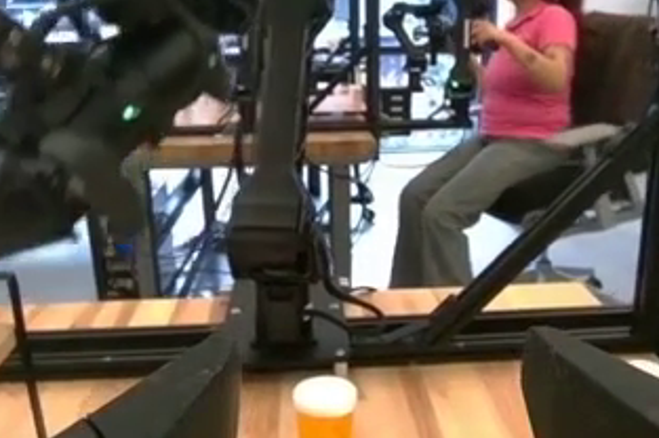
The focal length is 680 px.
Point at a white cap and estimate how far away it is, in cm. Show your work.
Pixel: (325, 394)
Endpoints: (293, 395), (356, 395)
Apparent size = 356 - 293 = 63 px
True size ≈ 4.5 cm
Depth = focal length * true size / apparent size = 680 * 4.5 / 63 = 48.6 cm
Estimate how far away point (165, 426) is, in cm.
7.2
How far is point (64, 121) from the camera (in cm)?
35.5
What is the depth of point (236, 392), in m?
0.10
